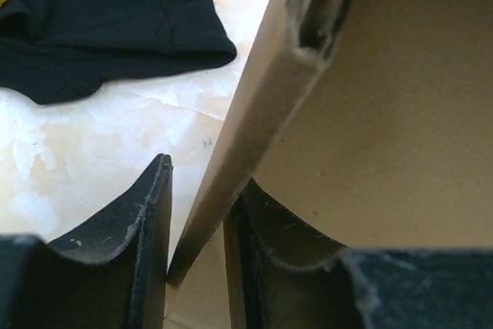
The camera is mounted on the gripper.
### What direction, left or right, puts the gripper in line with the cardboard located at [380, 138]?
right

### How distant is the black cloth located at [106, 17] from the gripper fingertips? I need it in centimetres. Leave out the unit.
15.3

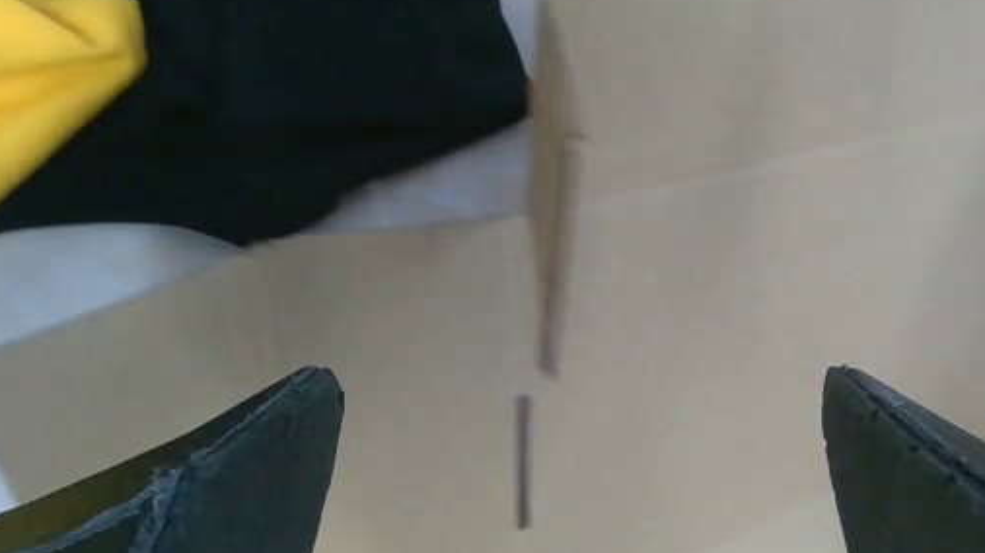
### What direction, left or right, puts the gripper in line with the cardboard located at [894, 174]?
right

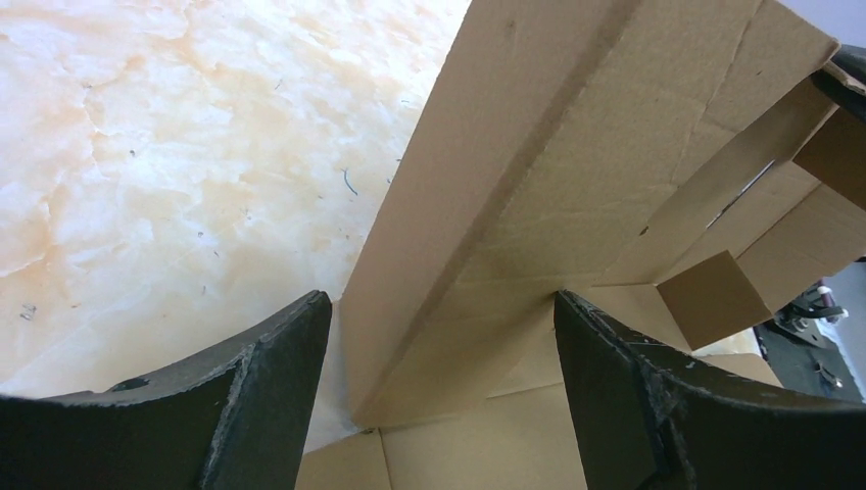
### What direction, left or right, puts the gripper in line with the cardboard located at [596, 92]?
right

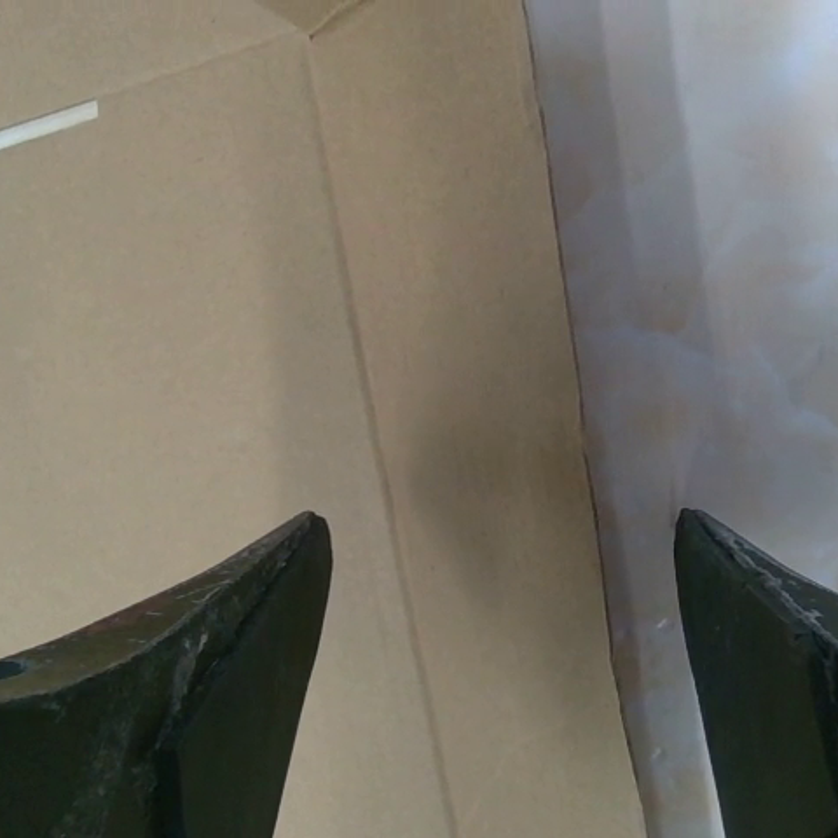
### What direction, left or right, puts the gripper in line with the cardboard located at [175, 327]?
left

